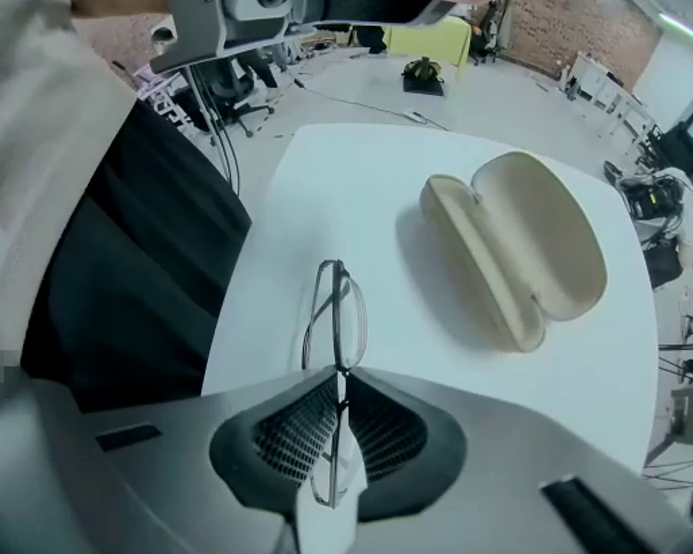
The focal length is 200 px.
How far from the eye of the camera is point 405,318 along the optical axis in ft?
0.56

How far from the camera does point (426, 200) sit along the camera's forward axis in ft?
0.52

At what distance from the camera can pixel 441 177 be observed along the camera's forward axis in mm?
170

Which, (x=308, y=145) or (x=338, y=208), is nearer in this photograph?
(x=338, y=208)

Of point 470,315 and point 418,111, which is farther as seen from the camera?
point 418,111

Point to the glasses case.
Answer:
(519, 249)

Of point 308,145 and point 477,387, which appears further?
point 308,145

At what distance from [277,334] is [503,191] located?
0.26 metres

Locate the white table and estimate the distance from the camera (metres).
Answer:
[311, 208], 0.214 metres

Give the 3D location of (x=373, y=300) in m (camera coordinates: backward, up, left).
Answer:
(-0.177, -0.021, -0.024)

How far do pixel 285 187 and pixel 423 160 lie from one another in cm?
17.4

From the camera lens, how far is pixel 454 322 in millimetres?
163

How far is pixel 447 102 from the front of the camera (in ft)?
4.78

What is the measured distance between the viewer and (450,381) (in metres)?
0.15

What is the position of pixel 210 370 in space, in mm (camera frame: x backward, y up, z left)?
(-171, -95, 134)

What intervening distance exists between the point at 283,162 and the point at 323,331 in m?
0.22

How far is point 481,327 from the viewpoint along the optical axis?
6.23 inches

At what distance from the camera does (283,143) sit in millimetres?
1393

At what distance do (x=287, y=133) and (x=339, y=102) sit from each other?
2.064ft
